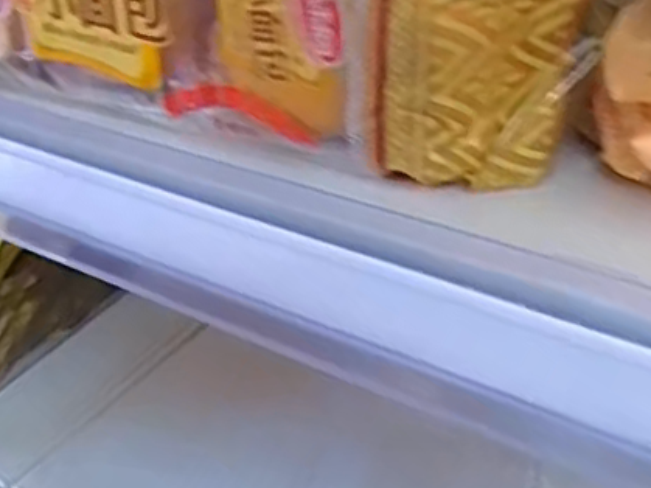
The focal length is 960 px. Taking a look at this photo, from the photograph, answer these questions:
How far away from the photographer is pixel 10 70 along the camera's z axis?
14.75 inches

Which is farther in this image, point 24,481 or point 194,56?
point 24,481

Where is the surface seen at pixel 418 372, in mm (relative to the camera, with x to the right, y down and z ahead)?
(30, 42, 321)

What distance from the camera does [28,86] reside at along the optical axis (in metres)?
0.372

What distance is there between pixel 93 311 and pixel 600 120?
44.0 cm

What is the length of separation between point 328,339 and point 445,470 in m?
0.256

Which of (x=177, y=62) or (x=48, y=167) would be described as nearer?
(x=177, y=62)

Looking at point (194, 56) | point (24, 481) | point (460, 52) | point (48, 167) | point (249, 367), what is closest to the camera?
point (460, 52)

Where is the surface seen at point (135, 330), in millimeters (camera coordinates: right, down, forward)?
(-132, 60, 655)

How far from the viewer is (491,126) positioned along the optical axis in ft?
0.989

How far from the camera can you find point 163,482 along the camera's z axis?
1.770ft

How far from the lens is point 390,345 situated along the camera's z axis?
1.064 ft

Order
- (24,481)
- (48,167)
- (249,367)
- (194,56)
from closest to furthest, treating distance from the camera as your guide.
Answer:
(194,56), (48,167), (24,481), (249,367)

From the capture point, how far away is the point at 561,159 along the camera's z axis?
12.56 inches

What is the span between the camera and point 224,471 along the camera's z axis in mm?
547

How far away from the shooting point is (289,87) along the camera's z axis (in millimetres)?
299

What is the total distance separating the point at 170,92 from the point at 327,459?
0.982 ft

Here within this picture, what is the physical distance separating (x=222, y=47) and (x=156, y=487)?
12.24 inches

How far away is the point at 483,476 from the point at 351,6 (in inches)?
13.59

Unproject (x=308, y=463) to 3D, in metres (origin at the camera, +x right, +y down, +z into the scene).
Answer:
(-0.011, 0.127, 0.560)

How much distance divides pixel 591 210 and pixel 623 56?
5.6cm

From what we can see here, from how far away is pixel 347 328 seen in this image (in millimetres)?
327

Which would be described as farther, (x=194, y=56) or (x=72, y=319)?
(x=72, y=319)
